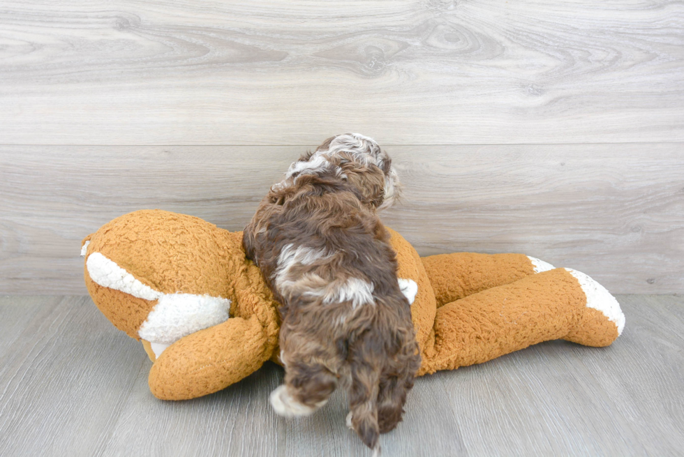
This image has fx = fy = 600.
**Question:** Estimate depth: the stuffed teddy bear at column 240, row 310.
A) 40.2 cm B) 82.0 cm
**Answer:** B) 82.0 cm

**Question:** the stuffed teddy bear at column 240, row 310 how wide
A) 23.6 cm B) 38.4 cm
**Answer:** A) 23.6 cm

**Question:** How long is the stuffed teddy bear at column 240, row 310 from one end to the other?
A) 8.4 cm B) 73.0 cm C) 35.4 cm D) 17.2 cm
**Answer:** B) 73.0 cm

